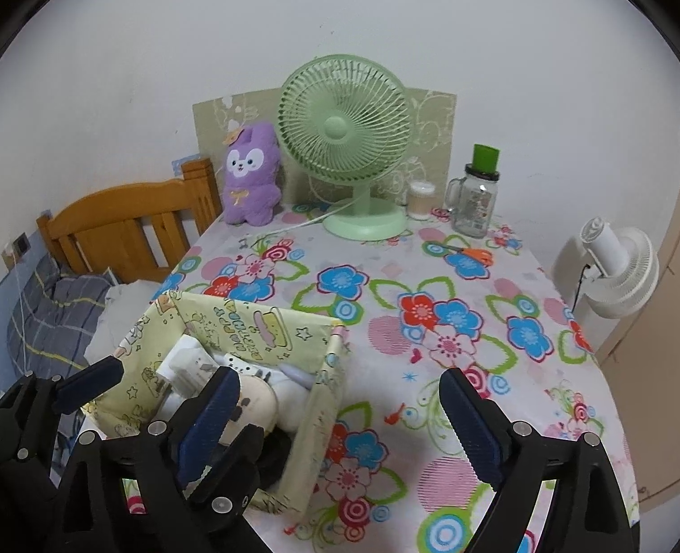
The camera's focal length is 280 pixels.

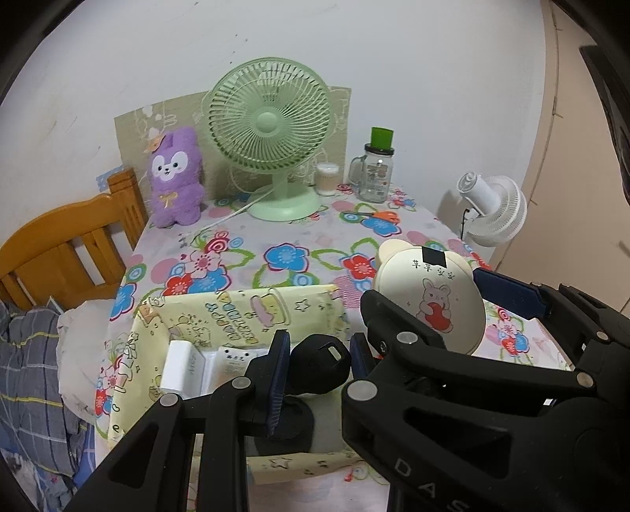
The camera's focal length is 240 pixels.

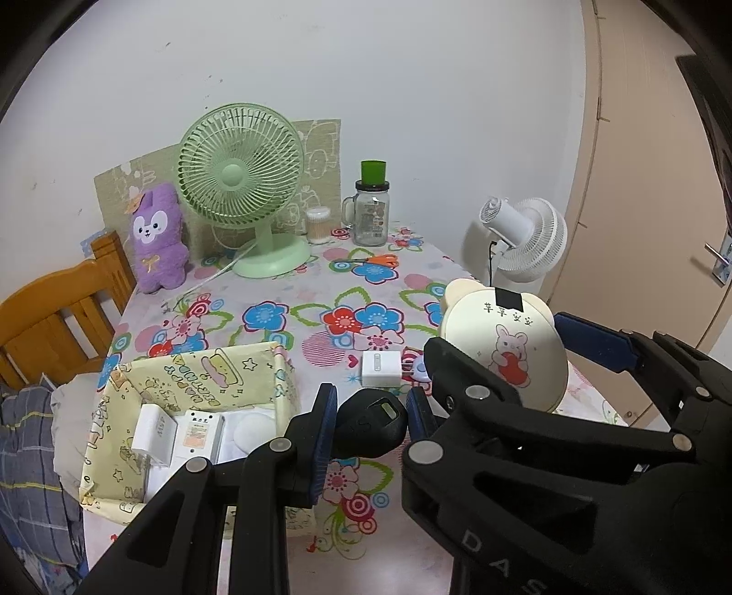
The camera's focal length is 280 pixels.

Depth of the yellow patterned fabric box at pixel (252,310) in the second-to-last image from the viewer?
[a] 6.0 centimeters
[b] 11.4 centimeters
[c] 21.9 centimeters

[c]

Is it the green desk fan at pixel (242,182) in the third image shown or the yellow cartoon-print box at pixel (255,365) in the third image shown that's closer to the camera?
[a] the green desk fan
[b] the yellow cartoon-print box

[b]

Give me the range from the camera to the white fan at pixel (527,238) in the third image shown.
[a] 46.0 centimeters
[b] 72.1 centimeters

[b]

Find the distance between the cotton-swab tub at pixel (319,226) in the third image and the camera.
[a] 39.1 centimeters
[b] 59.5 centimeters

[b]

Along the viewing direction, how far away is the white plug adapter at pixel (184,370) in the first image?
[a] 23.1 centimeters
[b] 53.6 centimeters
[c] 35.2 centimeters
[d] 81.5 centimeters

[a]

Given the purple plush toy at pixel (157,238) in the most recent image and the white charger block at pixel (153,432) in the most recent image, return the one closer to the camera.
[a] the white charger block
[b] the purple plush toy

[a]

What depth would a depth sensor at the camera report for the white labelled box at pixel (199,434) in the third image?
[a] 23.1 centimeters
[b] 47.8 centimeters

[a]

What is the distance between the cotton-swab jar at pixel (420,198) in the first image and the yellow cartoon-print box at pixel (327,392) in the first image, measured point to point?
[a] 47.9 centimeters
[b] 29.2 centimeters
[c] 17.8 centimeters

[a]

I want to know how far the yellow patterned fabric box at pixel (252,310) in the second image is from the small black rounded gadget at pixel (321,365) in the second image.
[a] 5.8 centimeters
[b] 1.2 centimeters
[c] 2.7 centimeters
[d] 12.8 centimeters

[d]

